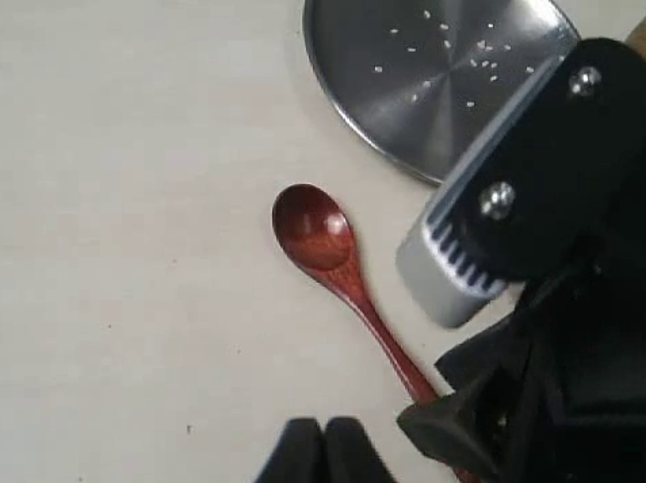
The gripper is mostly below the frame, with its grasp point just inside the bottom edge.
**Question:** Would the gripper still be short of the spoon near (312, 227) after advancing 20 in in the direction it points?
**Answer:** no

